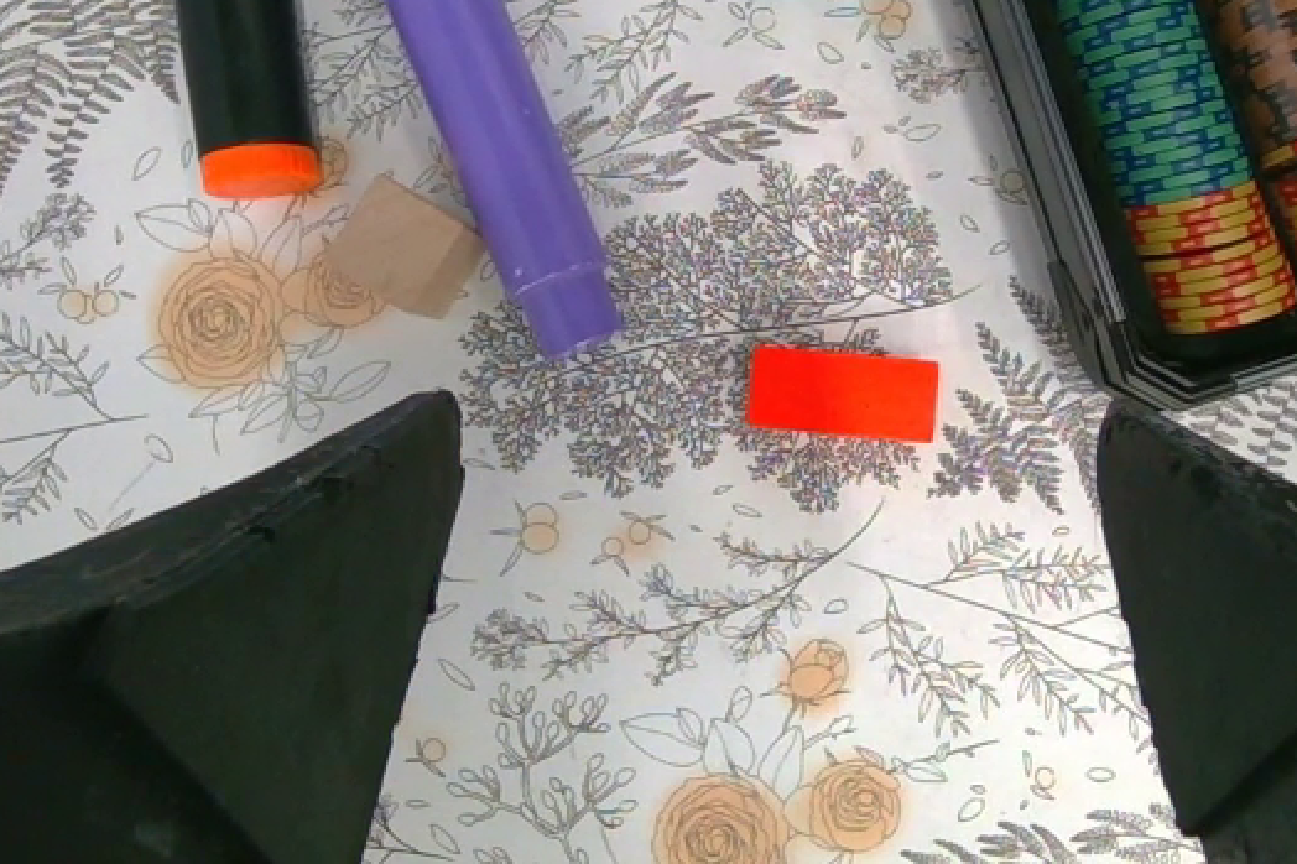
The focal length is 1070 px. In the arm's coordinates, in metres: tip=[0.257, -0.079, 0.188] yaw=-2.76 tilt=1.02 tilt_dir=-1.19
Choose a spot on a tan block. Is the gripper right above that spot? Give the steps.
Tan block: pixel (399, 246)
Going straight down, the gripper lands at: (778, 426)
Offset right in the image ≈ -0.108 m
Offset up in the image ≈ 0.051 m
Image right, in the arm's axes = (cos(yaw), sin(yaw)) = (cos(-2.76), sin(-2.76)) = (-0.928, -0.372)
Image up, in the arm's axes = (-sin(yaw), cos(yaw)) = (0.372, -0.928)
Move = offset right × image right + offset up × image up = -0.108 × (-0.928, -0.372) + 0.051 × (0.372, -0.928) = (0.119, -0.007) m
New position = tip + move = (0.257, -0.079) + (0.119, -0.007) = (0.376, -0.086) m
Distance to move = √(0.119² + (-0.007)²) = 0.119 m
Lined up (within 0.02 m)? 0.119 ≥ 0.02, so no
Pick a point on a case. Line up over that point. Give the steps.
Case: pixel (1097, 305)
Going straight down, the gripper lands at: (778, 426)
Offset right in the image ≈ 0.084 m
Offset up in the image ≈ 0.031 m
Image right, in the arm's axes = (cos(yaw), sin(yaw)) = (cos(-2.76), sin(-2.76)) = (-0.928, -0.372)
Image up, in the arm's axes = (-sin(yaw), cos(yaw)) = (0.372, -0.928)
Move = offset right × image right + offset up × image up = 0.084 × (-0.928, -0.372) + 0.031 × (0.372, -0.928) = (-0.066, -0.060) m
New position = tip + move = (0.257, -0.079) + (-0.066, -0.060) = (0.191, -0.139) m
Distance to move = √((-0.066)² + (-0.060)²) = 0.089 m
Already lined up (within 0.02 m)? 0.089 ≥ 0.02, so no
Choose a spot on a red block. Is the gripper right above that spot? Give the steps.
Red block: pixel (842, 392)
Going straight down, the gripper lands at: (778, 426)
Offset right in the image ≈ 0.018 m
Offset up in the image ≈ 0.010 m
Image right, in the arm's axes = (cos(yaw), sin(yaw)) = (cos(-2.76), sin(-2.76)) = (-0.928, -0.372)
Image up, in the arm's axes = (-sin(yaw), cos(yaw)) = (0.372, -0.928)
Move = offset right × image right + offset up × image up = 0.018 × (-0.928, -0.372) + 0.010 × (0.372, -0.928) = (-0.013, -0.016) m
New position = tip + move = (0.257, -0.079) + (-0.013, -0.016) = (0.244, -0.095) m
Distance to move = √((-0.013)² + (-0.016)²) = 0.021 m
Lined up (within 0.02 m)? 0.021 ≥ 0.02, so no
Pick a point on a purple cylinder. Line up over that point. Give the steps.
Purple cylinder: pixel (436, 23)
Going straight down, the gripper lands at: (778, 426)
Offset right in the image ≈ -0.099 m
Offset up in the image ≈ 0.115 m
Image right, in the arm's axes = (cos(yaw), sin(yaw)) = (cos(-2.76), sin(-2.76)) = (-0.928, -0.372)
Image up, in the arm's axes = (-sin(yaw), cos(yaw)) = (0.372, -0.928)
Move = offset right × image right + offset up × image up = -0.099 × (-0.928, -0.372) + 0.115 × (0.372, -0.928) = (0.135, -0.070) m
New position = tip + move = (0.257, -0.079) + (0.135, -0.070) = (0.392, -0.149) m
Distance to move = √(0.135² + (-0.070)²) = 0.152 m
Already lined up (within 0.02 m)? 0.152 ≥ 0.02, so no
